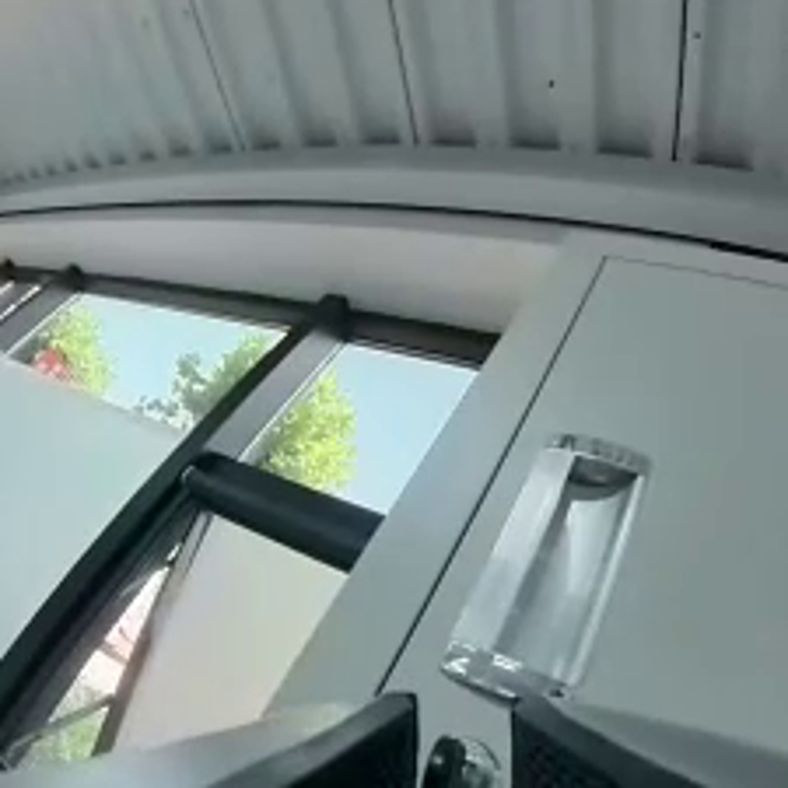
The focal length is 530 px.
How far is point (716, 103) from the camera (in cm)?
100.9
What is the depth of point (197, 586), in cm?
111.3
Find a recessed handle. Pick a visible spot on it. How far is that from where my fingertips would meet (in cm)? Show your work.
Where the fingertips would meet: pixel (432, 688), depth ≈ 10.7 cm
Recessed handle: pixel (541, 576), depth ≈ 17.0 cm
Ahead = object depth - fingertip depth = 17.0 - 10.7 = 6.3 cm
Right of the fingertips ≈ 3.2 cm
Down from the fingertips ≈ -0.8 cm
Total distance = √(ahead² + right² + down²) = √(6.3² + 3.2² + (-0.8)²) = 7.1 cm
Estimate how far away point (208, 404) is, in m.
1.46
